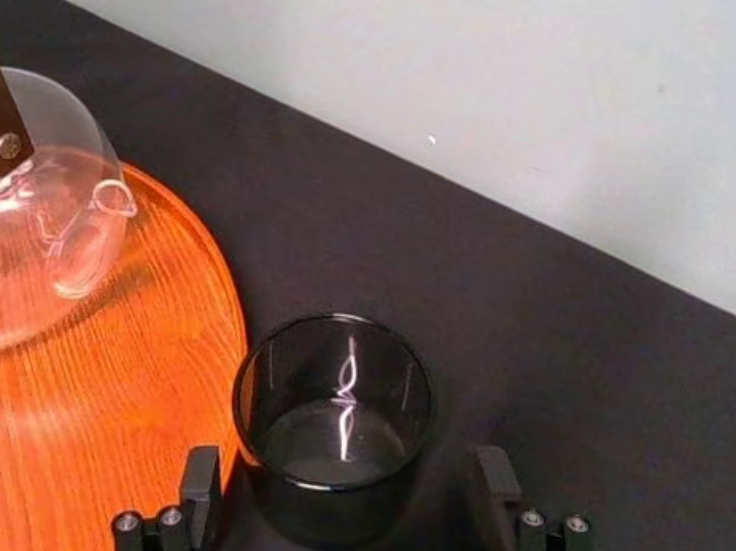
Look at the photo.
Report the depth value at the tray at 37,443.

Maybe 0.241 m.

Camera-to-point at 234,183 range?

It's 0.360 m away.

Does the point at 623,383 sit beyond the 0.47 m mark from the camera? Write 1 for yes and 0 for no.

0

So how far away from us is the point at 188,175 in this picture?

0.363 m.

